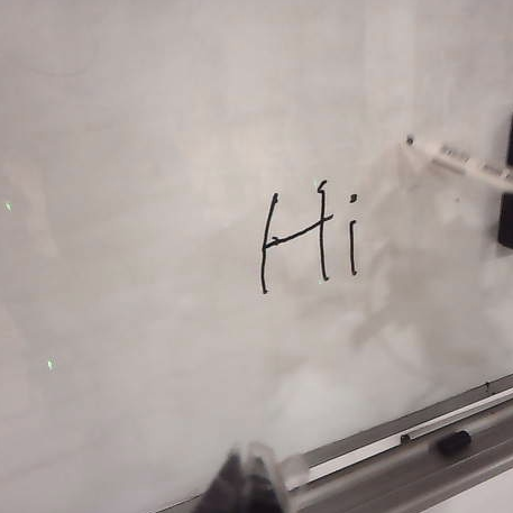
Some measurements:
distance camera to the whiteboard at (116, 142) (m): 0.307
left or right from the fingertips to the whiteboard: left
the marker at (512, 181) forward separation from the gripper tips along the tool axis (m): 0.250
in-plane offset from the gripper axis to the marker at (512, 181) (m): 0.148 right; 0.031 down
